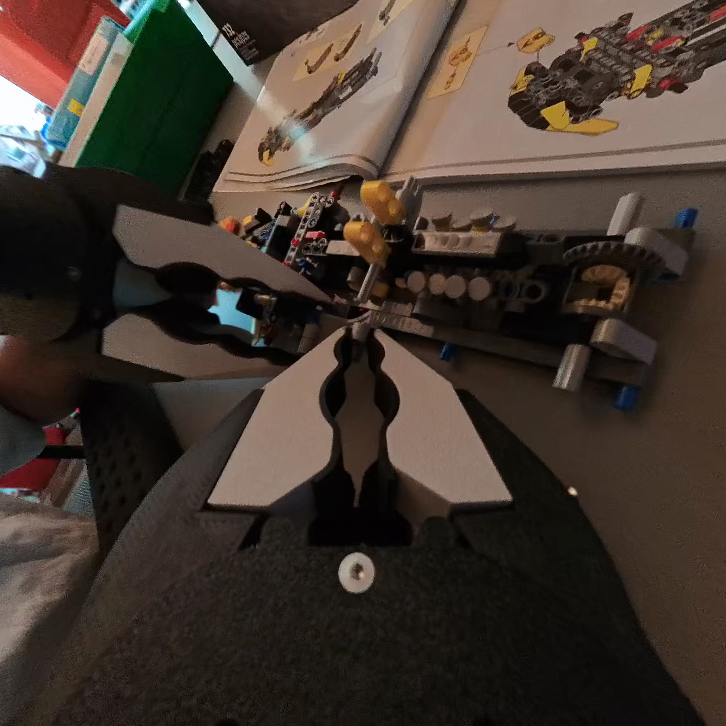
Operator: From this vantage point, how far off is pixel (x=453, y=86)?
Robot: Roughly 0.186 m.
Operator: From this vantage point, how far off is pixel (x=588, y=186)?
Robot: Roughly 0.131 m.
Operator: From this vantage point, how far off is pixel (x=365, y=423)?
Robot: Roughly 0.160 m.
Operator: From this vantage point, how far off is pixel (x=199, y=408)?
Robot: Roughly 0.252 m.
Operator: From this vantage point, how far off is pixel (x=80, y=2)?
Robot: Roughly 0.870 m.
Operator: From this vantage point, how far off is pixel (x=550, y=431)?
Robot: Roughly 0.115 m.
